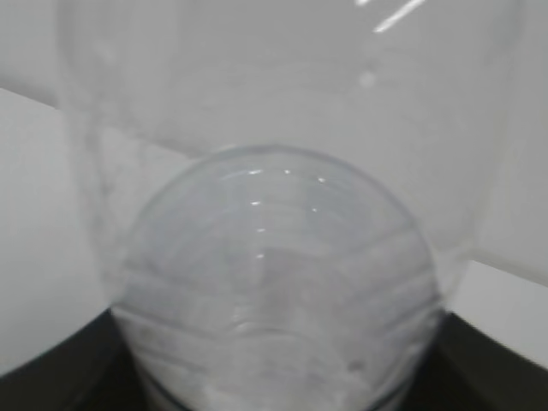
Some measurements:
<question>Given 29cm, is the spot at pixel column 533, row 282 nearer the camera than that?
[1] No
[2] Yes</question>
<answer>[1] No</answer>
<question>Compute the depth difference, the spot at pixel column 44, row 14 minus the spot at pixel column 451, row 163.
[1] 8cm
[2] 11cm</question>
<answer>[2] 11cm</answer>
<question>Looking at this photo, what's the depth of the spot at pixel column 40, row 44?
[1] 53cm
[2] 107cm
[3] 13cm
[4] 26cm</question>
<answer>[1] 53cm</answer>
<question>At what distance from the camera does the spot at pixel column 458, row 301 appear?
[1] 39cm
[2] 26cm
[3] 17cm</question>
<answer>[1] 39cm</answer>
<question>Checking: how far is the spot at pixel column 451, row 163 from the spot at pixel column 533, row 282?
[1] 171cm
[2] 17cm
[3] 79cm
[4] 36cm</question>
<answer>[2] 17cm</answer>
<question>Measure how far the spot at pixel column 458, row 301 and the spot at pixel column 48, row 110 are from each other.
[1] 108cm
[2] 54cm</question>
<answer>[2] 54cm</answer>
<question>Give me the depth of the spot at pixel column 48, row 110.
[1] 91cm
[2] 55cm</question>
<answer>[2] 55cm</answer>
